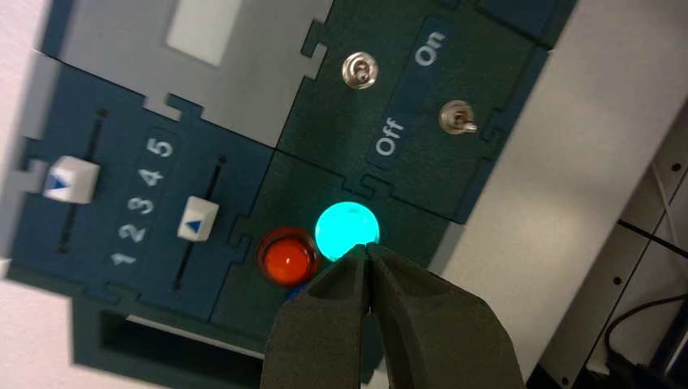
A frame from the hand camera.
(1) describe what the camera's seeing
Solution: A dark gripper is over a control panel made of interlocking tiles, with two metal toggle switches, two sliders by a 1 to 5 scale, a red button and a glowing cyan one.
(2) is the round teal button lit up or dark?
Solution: It's lit up, glowing bright cyan.
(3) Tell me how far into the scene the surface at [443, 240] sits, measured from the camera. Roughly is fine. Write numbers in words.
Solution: Nineteen centimetres.
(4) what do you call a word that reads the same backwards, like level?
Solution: It's called a palindrome.
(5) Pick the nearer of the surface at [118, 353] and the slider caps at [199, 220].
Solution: The slider caps at [199, 220].
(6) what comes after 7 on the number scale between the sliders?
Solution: There's no 7 on it, the scale only runs from 1 to 5.
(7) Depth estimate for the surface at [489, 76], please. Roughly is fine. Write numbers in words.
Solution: Eighteen centimetres.
